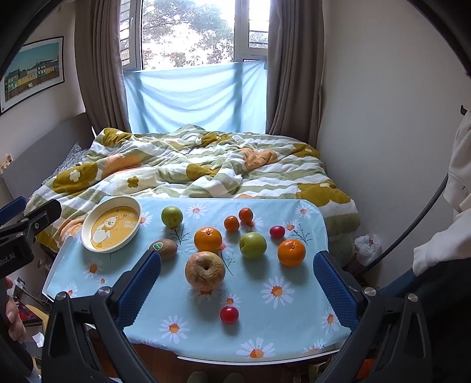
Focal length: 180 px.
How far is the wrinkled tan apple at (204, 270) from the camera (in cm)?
30.3
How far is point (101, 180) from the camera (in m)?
0.840
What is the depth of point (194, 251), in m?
0.375
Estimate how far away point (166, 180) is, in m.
0.876
